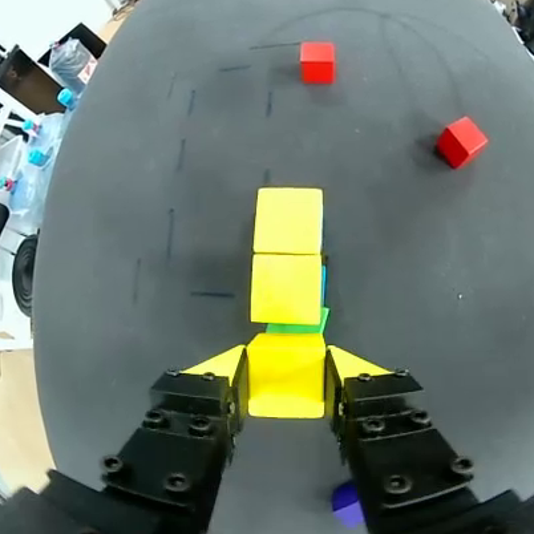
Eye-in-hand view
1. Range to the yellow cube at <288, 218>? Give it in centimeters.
12.6 cm.
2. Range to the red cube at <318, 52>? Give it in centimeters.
21.4 cm.
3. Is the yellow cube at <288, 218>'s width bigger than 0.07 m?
No
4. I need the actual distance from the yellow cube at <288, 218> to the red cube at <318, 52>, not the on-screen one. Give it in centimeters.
Roughly 19.0 cm.
